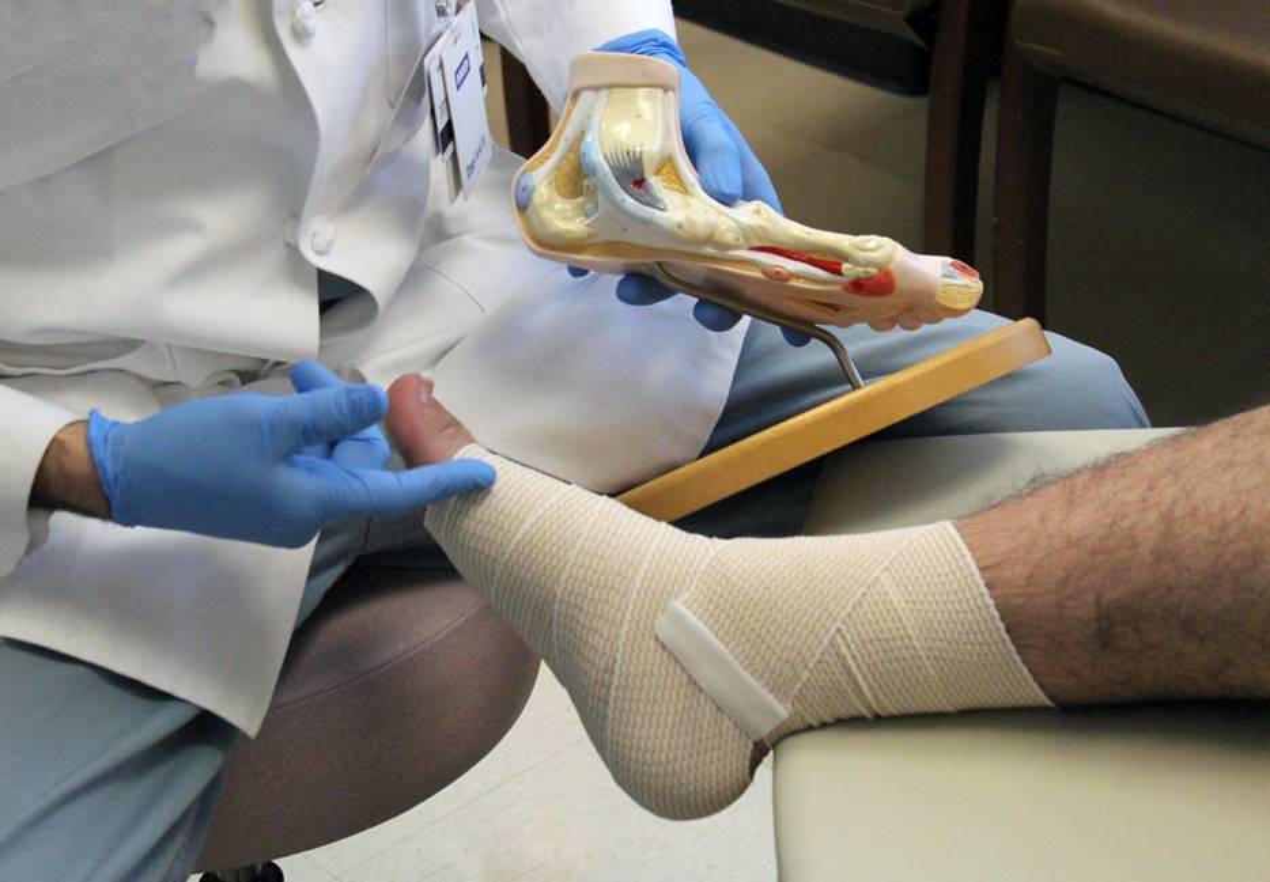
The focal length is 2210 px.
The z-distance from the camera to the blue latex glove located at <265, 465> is 106.7 centimetres.
